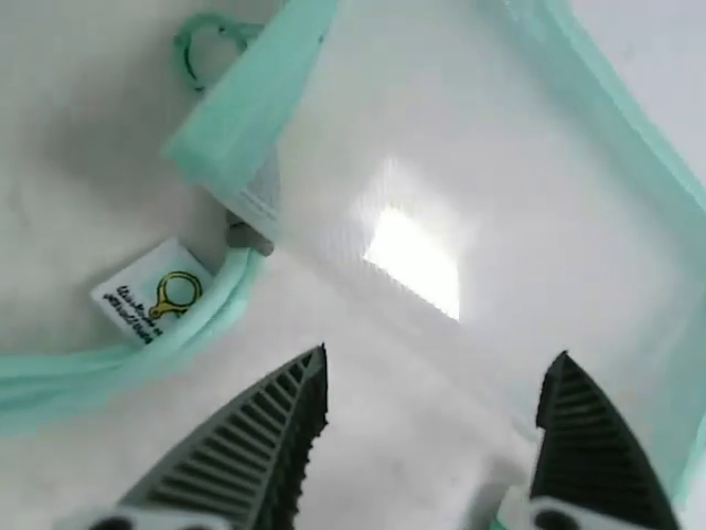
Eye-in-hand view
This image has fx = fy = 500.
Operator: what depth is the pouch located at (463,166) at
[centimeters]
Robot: 18.1
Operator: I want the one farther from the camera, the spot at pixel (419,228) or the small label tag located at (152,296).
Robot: spot at pixel (419,228)
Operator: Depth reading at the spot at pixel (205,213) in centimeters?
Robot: 15.0
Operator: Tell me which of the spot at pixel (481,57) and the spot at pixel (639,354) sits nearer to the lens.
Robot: spot at pixel (481,57)
